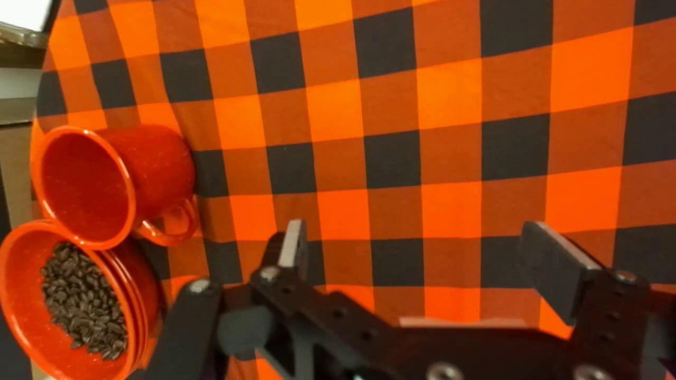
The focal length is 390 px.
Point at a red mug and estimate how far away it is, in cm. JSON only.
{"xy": [97, 193], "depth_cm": 33.0}
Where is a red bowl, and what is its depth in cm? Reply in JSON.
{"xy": [29, 243], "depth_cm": 36.2}
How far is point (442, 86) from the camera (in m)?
0.262
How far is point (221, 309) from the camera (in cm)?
10.1
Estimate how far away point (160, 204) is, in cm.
29.4
